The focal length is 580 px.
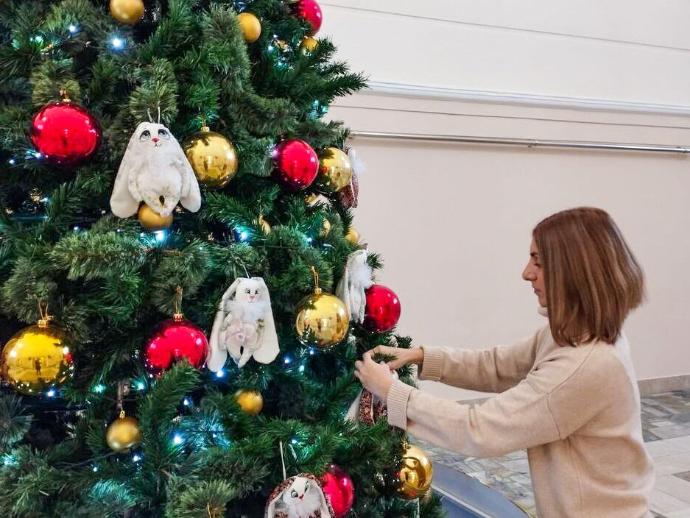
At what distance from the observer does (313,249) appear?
881mm

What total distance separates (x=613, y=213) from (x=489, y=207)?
0.80 metres

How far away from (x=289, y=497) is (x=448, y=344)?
7.38 ft

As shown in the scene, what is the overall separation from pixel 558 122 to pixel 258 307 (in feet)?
8.95

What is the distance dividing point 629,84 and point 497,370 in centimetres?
261

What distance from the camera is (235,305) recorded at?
0.78 m

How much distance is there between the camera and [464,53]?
9.44ft

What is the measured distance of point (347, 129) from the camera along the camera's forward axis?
1.14 metres

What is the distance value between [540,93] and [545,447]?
2.40 meters

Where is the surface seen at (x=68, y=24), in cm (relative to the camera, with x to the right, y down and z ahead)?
(-37, -31, 77)

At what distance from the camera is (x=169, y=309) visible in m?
0.76

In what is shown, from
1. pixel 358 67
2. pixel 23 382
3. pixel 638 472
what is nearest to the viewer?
pixel 23 382

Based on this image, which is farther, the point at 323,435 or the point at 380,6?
the point at 380,6

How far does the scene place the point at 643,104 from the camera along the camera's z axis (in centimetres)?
325

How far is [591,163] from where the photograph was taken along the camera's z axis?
3.19 metres

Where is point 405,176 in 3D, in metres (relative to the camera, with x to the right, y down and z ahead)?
(0.29, -0.39, 2.80)

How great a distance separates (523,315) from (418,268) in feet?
2.15

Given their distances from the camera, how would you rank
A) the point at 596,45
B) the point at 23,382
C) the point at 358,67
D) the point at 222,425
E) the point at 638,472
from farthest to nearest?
the point at 596,45 → the point at 358,67 → the point at 638,472 → the point at 222,425 → the point at 23,382

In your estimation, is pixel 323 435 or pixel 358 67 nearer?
pixel 323 435

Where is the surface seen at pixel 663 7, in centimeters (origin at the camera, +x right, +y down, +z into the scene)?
(180, -142, 331)

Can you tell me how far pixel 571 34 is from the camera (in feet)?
10.2

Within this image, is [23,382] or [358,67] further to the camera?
[358,67]

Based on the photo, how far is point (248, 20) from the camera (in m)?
0.92
